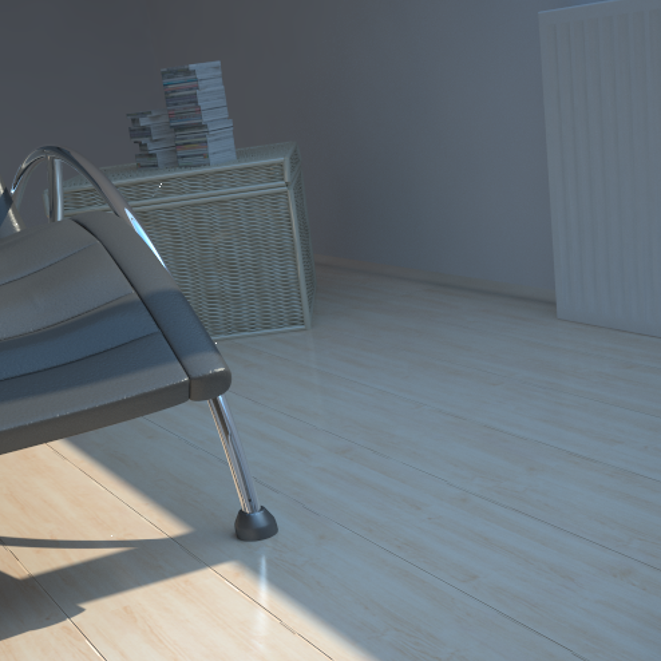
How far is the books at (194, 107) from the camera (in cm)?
363.9
